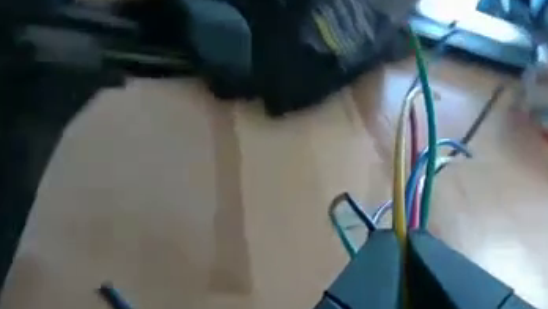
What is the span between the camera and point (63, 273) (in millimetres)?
196

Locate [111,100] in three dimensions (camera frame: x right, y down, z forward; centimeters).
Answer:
(-8.1, -2.8, 28.2)

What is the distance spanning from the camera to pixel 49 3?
140 millimetres

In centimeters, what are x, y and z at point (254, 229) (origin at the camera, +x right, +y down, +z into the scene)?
(-0.8, 3.4, 24.0)

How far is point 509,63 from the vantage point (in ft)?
1.62

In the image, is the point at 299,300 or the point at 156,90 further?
the point at 156,90

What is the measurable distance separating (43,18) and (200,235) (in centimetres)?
11.3

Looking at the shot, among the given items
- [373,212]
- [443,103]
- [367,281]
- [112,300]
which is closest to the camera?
[367,281]

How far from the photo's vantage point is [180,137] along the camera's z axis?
0.28 meters

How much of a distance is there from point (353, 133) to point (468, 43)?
9.17 inches

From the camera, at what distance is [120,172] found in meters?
0.24

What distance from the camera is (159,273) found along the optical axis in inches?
8.14

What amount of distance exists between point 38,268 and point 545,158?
36.5cm

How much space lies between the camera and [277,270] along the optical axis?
0.735 feet

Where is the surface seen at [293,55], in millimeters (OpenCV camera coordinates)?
(14, -63, 337)

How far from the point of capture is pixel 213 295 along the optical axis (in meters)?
0.21

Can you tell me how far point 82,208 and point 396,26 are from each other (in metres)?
0.28

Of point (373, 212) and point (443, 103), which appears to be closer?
point (373, 212)

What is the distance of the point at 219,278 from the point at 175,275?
0.056 feet

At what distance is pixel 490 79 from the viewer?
18.95 inches

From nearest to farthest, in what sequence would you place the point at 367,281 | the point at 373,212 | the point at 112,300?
1. the point at 367,281
2. the point at 112,300
3. the point at 373,212

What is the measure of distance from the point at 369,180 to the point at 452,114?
14.3cm

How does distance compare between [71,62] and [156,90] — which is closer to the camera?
[71,62]
